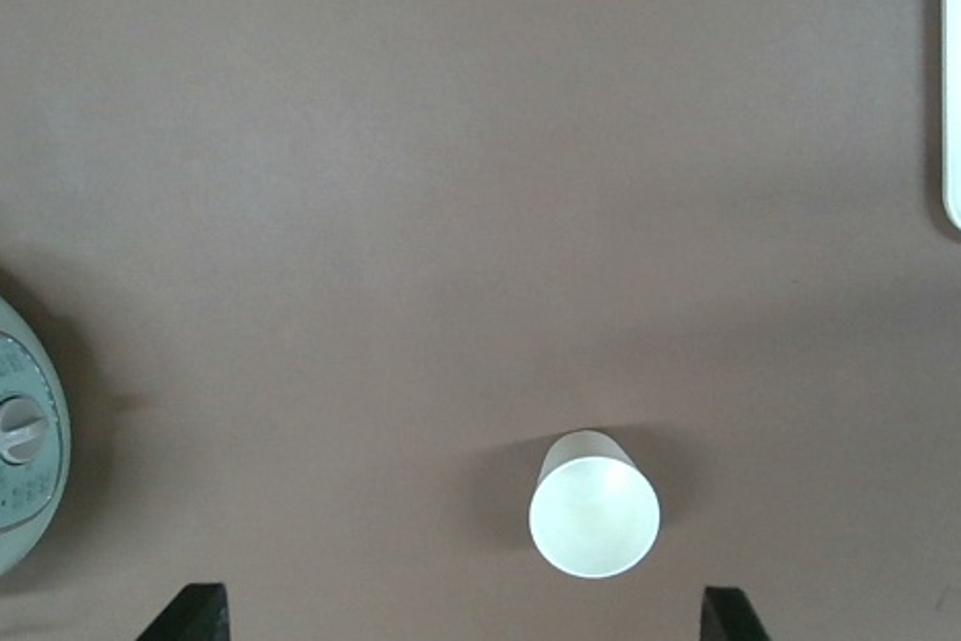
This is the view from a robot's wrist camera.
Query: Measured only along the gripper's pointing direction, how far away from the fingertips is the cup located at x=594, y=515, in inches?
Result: 11.7
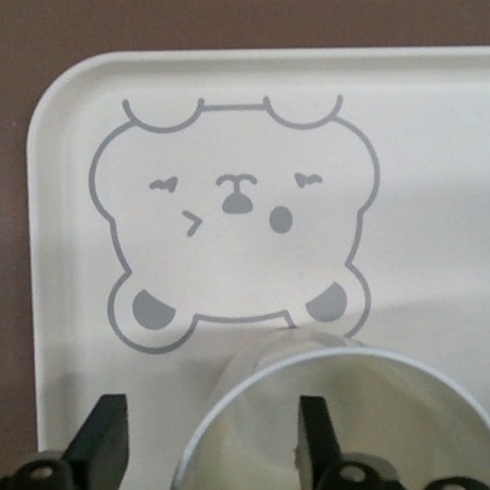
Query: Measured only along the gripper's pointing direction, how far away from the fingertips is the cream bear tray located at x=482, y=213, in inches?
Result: 1.8
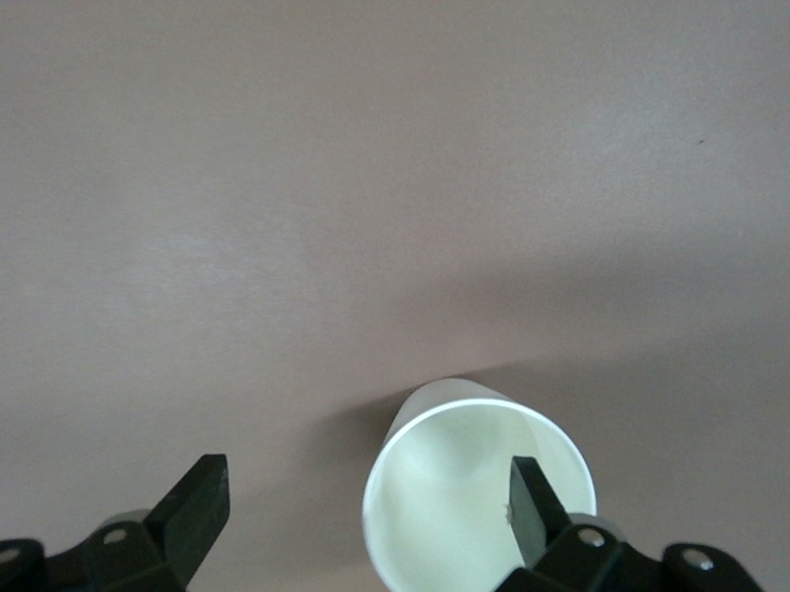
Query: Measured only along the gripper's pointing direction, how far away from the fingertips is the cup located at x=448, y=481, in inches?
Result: 2.8
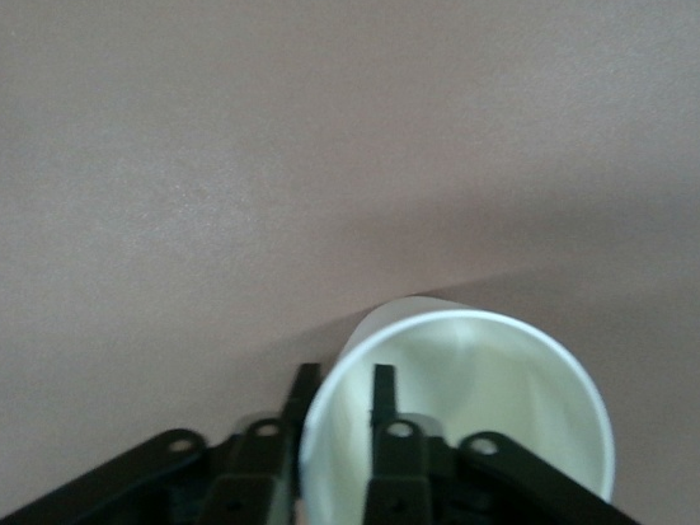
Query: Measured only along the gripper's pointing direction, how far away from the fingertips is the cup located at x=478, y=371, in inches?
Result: 0.9
